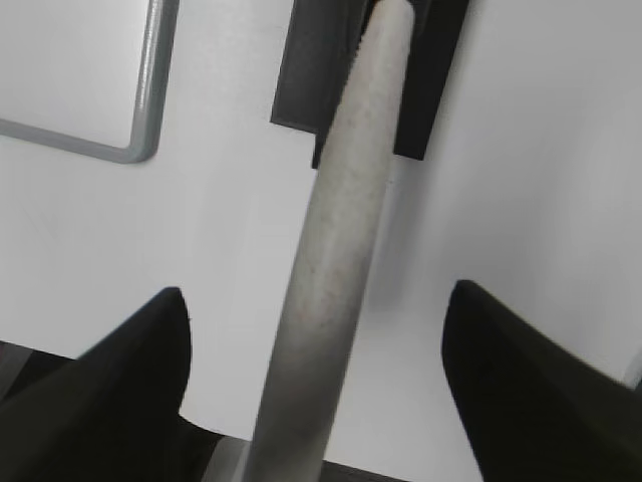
[INFO] farther-by the point at (380, 459) vs the point at (479, 399): 0.194 meters.
[INFO] distance the speckled white handle @ (341, 242) to the point at (498, 388): 0.042 meters.
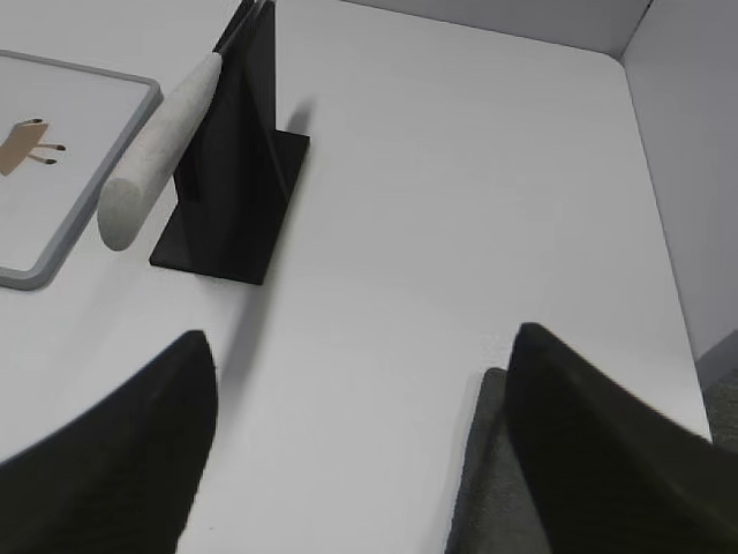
[INFO] farther-by the black stand @ (238, 149) vs the point at (172, 485): 0.274 meters.
[INFO] distance the black stand @ (238, 149) to the point at (172, 485): 0.299 meters.
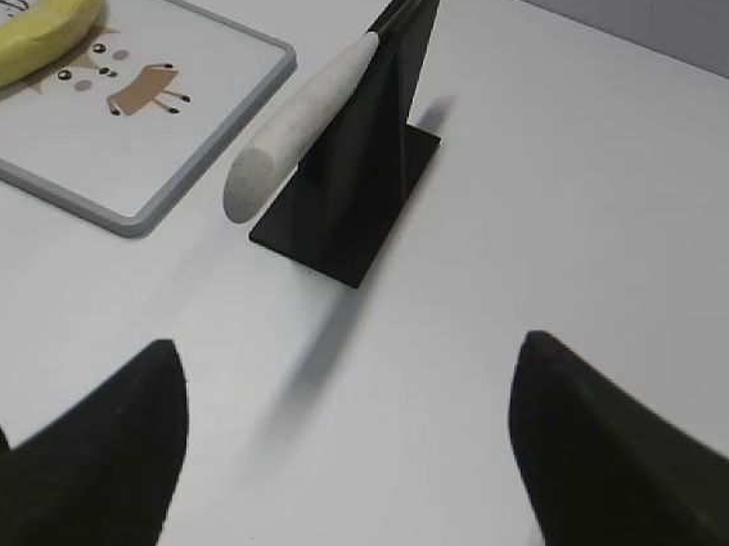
[INFO] farther-by the point at (378, 355) vs the knife handle @ (295, 125): 0.113 meters.
[INFO] distance the knife handle @ (295, 125) to the point at (427, 25): 0.180 meters.
